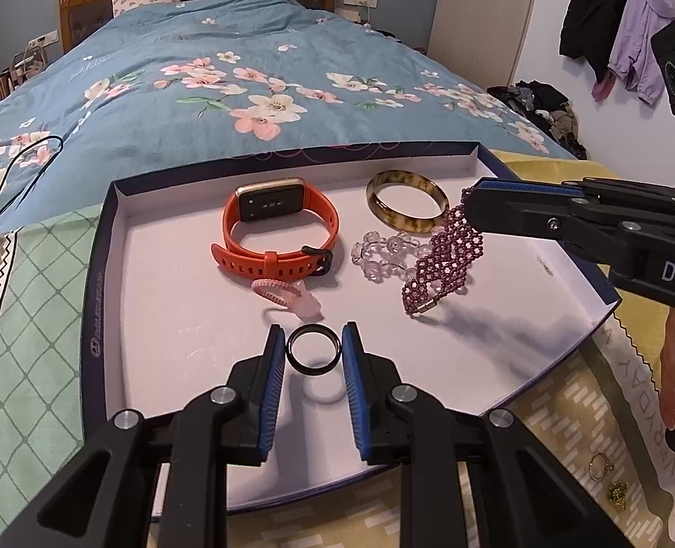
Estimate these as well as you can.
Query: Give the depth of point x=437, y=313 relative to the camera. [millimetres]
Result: approximately 172 mm
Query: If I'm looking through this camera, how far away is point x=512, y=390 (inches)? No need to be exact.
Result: approximately 6 in
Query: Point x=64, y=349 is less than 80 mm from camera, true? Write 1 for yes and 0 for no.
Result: 0
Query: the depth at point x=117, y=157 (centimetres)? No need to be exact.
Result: approximately 31 cm
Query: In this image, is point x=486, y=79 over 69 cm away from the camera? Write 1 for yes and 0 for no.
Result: 1
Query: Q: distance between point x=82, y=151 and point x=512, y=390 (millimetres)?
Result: approximately 506 mm
